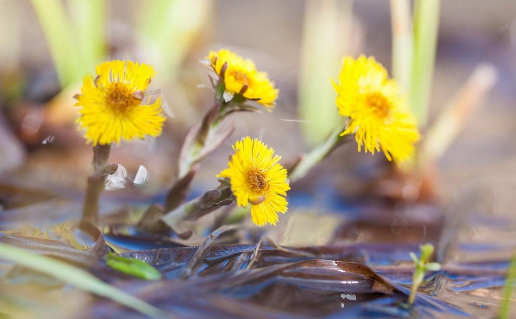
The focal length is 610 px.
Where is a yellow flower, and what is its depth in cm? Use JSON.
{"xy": [375, 109], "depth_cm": 19.1}
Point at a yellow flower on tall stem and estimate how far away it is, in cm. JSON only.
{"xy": [114, 117], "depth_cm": 17.7}
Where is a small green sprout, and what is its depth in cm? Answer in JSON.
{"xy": [421, 268], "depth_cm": 17.1}
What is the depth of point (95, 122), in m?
0.17
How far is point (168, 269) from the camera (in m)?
0.18
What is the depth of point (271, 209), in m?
0.18
